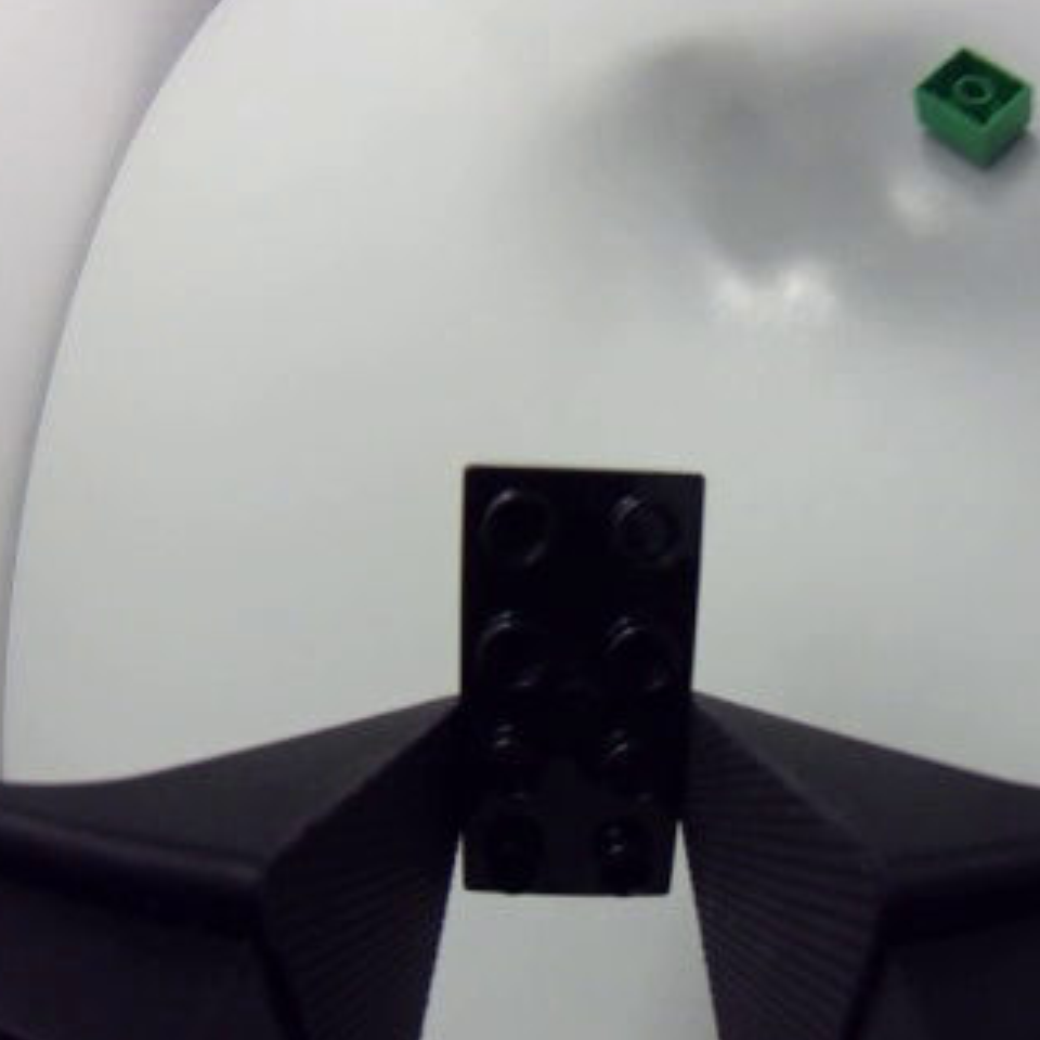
Operator: Determine the physical width of the black two-by-four brick at (586,648). Use millimeters.
Robot: 31
Operator: What distance is the black two-by-four brick at (586,648) from the camera at? Use millimeters.
Robot: 99
